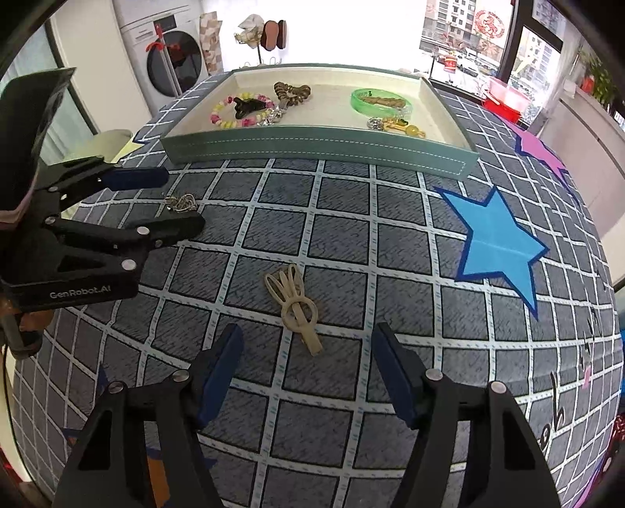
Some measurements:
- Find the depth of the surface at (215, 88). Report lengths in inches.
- It's about 9.4 in away.
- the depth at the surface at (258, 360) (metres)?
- Approximately 0.118 m.
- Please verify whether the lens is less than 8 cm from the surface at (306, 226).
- no
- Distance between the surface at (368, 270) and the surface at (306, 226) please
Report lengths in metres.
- I get 0.049 m.
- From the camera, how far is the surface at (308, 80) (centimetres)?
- I'd estimate 27.2 cm.
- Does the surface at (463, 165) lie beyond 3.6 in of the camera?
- yes
